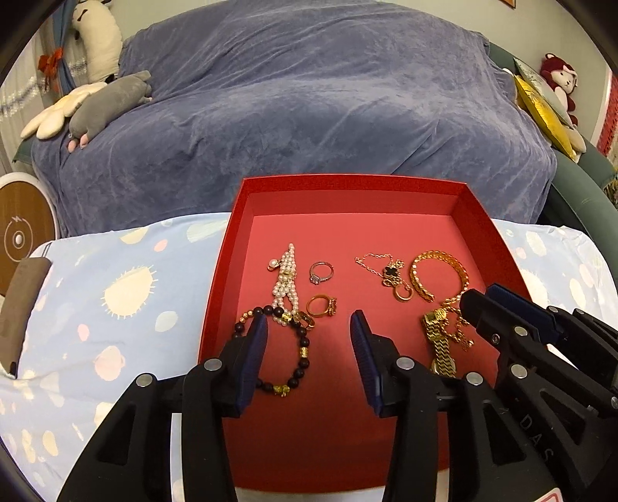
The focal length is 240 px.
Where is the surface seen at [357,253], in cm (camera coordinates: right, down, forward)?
(4.3, -0.5, 21.7)

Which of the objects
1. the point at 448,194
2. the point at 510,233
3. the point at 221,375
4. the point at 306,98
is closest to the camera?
the point at 221,375

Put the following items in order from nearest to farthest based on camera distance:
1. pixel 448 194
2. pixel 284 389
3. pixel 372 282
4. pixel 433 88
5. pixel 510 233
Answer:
pixel 284 389 < pixel 372 282 < pixel 448 194 < pixel 510 233 < pixel 433 88

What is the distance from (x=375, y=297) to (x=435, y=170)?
0.599 m

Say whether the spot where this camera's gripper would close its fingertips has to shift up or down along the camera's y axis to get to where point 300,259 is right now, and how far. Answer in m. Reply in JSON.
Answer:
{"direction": "up", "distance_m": 0.035}

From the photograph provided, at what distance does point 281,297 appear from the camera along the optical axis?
0.185 m

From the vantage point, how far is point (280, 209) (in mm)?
243

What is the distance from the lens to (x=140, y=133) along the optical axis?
1.684 feet

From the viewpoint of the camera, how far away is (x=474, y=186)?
619 mm

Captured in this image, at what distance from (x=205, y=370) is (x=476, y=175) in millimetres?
837

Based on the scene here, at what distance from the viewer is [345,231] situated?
0.767ft

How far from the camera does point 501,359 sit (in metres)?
0.061

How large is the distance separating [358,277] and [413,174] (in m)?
0.553

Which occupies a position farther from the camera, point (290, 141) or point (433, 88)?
point (433, 88)

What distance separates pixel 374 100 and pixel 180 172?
0.593 metres

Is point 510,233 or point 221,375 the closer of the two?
point 221,375

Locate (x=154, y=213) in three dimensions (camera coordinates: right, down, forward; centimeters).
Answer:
(-52.2, -15.3, 66.6)

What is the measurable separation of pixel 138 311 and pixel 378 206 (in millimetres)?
263

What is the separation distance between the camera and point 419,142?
1.843 ft

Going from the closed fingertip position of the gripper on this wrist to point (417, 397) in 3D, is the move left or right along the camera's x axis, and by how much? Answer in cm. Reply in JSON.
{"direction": "right", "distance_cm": 3.2}

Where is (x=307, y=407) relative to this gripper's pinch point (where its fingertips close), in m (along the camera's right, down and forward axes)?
(-0.002, 0.065, 0.009)

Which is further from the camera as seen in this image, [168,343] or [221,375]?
[168,343]

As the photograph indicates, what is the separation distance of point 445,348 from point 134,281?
287mm

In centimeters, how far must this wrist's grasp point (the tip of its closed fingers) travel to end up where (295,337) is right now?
4.8

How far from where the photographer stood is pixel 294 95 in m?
0.546

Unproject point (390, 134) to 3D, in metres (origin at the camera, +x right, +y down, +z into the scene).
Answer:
(0.214, -0.335, 0.553)

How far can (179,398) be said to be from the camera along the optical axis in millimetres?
63
